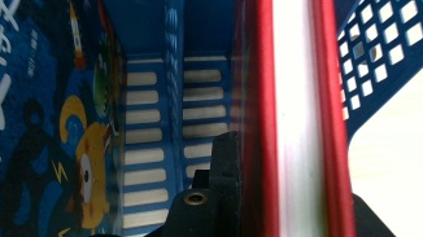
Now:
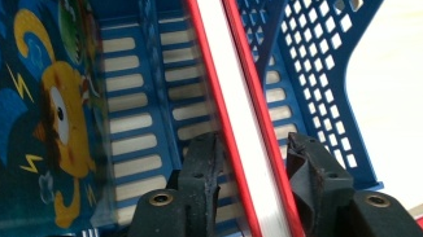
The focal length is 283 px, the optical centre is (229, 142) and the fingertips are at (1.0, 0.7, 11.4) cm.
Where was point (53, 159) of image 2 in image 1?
[78, 223]
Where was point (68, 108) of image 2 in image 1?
[92, 165]
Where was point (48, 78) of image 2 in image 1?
[80, 148]
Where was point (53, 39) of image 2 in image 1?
[87, 107]
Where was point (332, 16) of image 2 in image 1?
[355, 77]
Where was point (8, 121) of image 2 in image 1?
[49, 211]
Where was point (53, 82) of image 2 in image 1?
[84, 149]
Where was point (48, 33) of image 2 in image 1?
[84, 104]
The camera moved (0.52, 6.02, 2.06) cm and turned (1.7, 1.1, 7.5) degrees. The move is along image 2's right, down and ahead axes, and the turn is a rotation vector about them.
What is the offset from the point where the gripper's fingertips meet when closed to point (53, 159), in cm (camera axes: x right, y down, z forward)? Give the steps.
In image 1: (78, 223)
Lens distortion: small
Corrected for the turn = (78, 223) rotated by (-1.7, -1.1, -7.5) degrees = (82, 253)
Disparity in y = 253 − 159 = 94 px
Pixels from centre = 253 − 142 = 111 px
Depth = (focal length × move down − pixels from centre × move ahead) ÷ disparity = (283 × 6.02 − 111 × 2.06) ÷ 94 = (1703.66 − 228.66) ÷ 94 = 1475 ÷ 94 = 15.7 cm
Right of the camera = (x − centre x) × depth ÷ focal length = (53 − 229) × 15.7 ÷ 283 = -9.8 cm
Down from the camera = (y − centre y) × depth ÷ focal length = (159 − 142) × 15.7 ÷ 283 = 0.9 cm
From the fingertips = (right, down, depth) − fingertips = (-9.8, 0.9, 15.7) − (1.0, 0.7, 11.4) = (-10.8, 0.2, 4.3) cm
Between the fingers? no
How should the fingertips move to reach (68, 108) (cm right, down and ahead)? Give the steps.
In image 1: (92, 165)
Lens distortion: small
Corrected for the turn = (92, 165) rotated by (-1.7, -1.1, -7.5) degrees = (90, 192)
Disparity in y = 192 − 108 = 84 px
Pixels from centre = 192 − 142 = 50 px
Depth = (focal length × move down − pixels from centre × move ahead) ÷ disparity = (283 × 6.02 − 50 × 2.06) ÷ 84 = (1703.66 − 103) ÷ 84 = 1600.66 ÷ 84 = 19.1 cm
Right of the camera = (x − centre x) × depth ÷ focal length = (68 − 229) × 19.1 ÷ 283 = -10.9 cm
Down from the camera = (y − centre y) × depth ÷ focal length = (108 − 142) × 19.1 ÷ 283 = -2.3 cm
From the fingertips = (right, down, depth) − fingertips = (-10.9, -2.3, 19.1) − (1.0, 0.7, 11.4) = (-11.9, -3.0, 7.7) cm
Between the fingers? no
